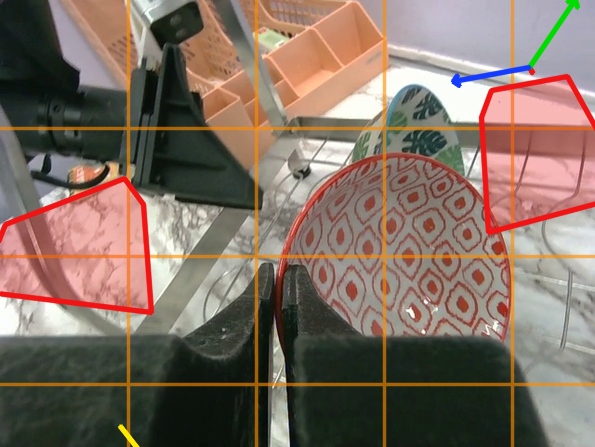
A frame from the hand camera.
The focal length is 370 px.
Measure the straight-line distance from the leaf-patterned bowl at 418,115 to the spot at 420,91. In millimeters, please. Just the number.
25
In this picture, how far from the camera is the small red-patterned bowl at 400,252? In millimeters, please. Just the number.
184
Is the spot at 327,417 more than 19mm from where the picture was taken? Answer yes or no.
yes
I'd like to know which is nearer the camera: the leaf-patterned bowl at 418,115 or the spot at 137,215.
leaf-patterned bowl at 418,115
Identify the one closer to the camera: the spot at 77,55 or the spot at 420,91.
spot at 420,91
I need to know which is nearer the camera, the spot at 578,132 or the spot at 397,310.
spot at 397,310
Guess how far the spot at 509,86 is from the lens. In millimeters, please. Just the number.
444
